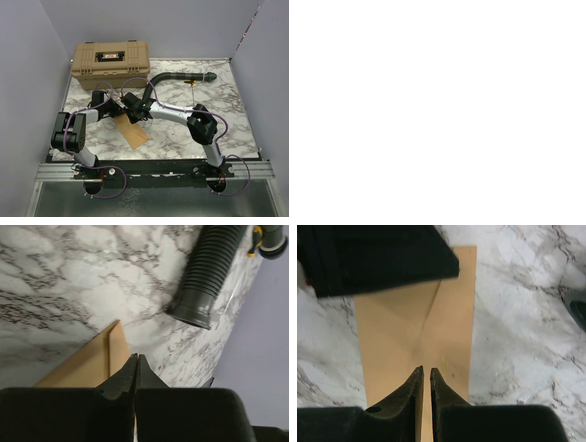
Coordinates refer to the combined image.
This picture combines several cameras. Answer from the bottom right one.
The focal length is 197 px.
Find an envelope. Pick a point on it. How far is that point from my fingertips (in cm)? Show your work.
Where the fingertips would meet: pixel (426, 372), depth ~ 14.9 cm
Envelope: pixel (418, 325), depth ~ 18.1 cm
Forward = object depth - fingertip depth = 18.1 - 14.9 = 3.2 cm
Right of the fingertips ~ -0.9 cm
Down from the fingertips ~ -3.8 cm
Total distance = sqrt(forward**2 + right**2 + down**2) = sqrt(3.2**2 + (-0.9)**2 + (-3.8)**2) = 5.0 cm
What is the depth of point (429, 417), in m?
0.211
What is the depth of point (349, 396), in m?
0.223
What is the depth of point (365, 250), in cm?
8.8
